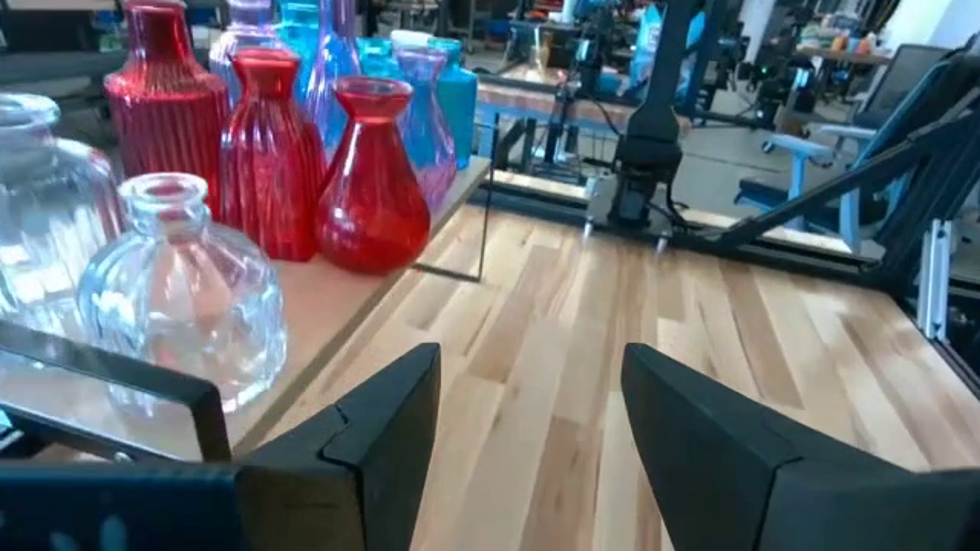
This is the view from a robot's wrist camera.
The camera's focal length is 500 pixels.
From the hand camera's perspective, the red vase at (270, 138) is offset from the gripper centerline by 1.4 in up.
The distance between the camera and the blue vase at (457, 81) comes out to 16.9 in.
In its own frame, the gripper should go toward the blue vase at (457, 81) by 1.7 in left and 2.8 in up.
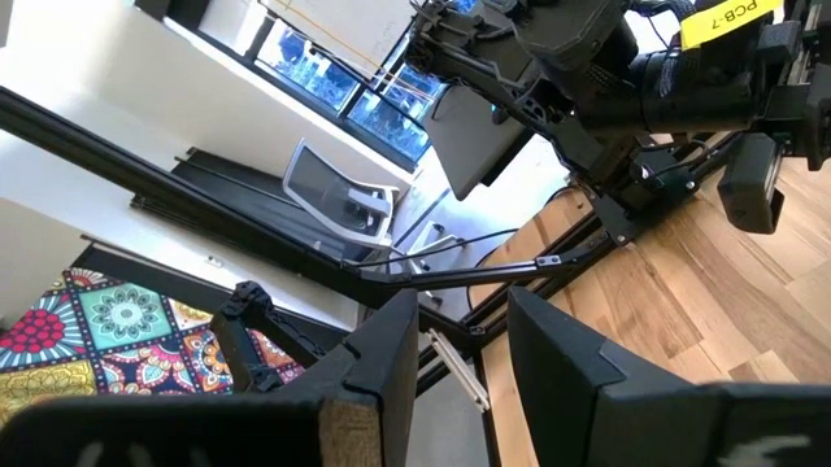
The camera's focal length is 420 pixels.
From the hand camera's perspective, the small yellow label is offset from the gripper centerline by 3.2 in up.
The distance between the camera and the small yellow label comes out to 8.6 in.
